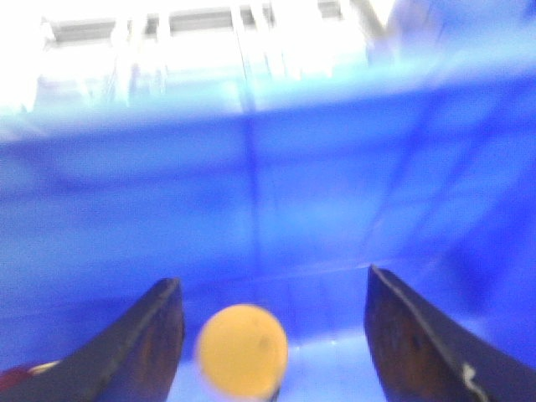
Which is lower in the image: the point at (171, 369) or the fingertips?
the point at (171, 369)
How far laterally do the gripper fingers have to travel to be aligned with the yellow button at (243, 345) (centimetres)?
left: 1.3
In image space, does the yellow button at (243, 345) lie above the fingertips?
no
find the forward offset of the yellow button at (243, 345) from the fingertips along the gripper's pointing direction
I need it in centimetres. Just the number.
5.0
